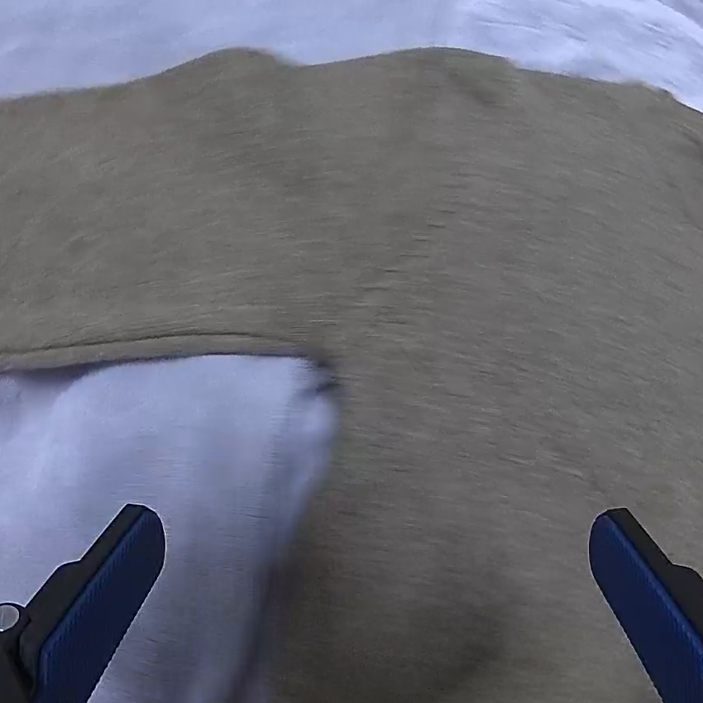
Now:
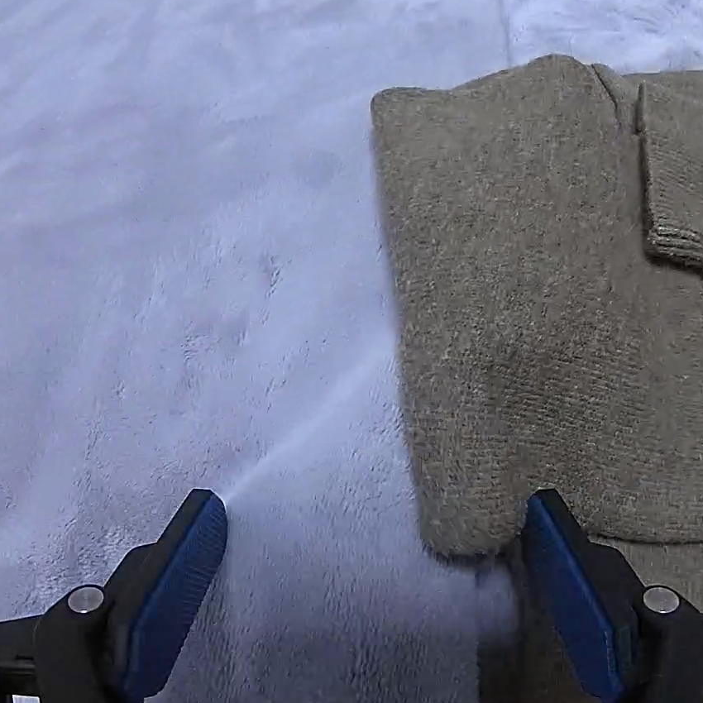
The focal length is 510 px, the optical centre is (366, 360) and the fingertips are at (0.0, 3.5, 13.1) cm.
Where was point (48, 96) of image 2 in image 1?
out of view
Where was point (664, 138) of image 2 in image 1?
[519, 133]
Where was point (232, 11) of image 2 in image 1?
out of view
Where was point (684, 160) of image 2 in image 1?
[530, 150]
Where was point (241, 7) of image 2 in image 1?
out of view
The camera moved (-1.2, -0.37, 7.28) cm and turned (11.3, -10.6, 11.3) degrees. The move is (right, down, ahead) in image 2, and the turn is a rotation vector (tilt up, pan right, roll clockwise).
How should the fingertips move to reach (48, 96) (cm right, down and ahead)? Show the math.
Same point in image 1: out of view, so can't triangulate
Depth by eye ≈ 20.6 cm
Right of the camera ≈ -17.0 cm
Down from the camera ≈ -14.1 cm
Offset = (right, down, depth) − fingertips = (-17.0, -14.1, 20.6) − (0.0, 3.5, 13.1) = (-17.0, -17.6, 7.5) cm
Between the fingers? no
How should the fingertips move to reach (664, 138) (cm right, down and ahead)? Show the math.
Same point in image 1: (519, 133)
Lens distortion: too large to triangulate
Depth by eye ≈ 16.1 cm
Right of the camera ≈ 11.7 cm
Down from the camera ≈ -8.7 cm
Offset = (right, down, depth) − fingertips = (11.7, -8.7, 16.1) − (0.0, 3.5, 13.1) = (11.7, -12.2, 3.0) cm
Between the fingers? no
